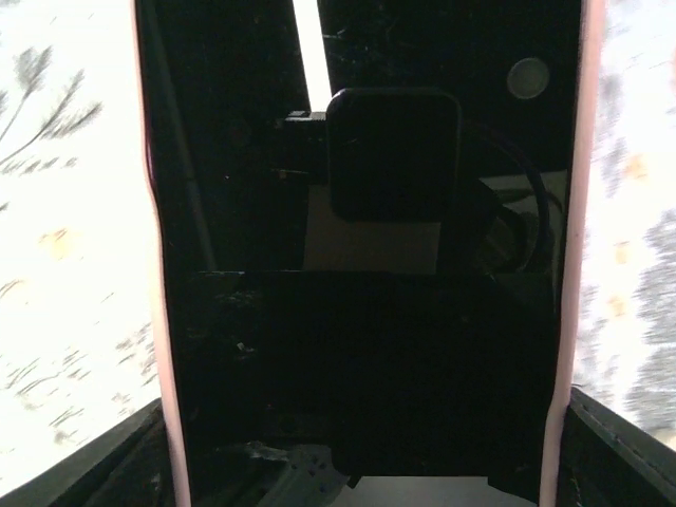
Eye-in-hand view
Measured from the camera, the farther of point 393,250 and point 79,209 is point 79,209.
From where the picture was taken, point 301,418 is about 8 centimetres away.
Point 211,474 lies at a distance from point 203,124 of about 6 centimetres.
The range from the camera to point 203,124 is 7 centimetres.
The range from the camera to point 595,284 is 23 centimetres.
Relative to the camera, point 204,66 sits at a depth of 7 centimetres.
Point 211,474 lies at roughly 8 centimetres from the camera.
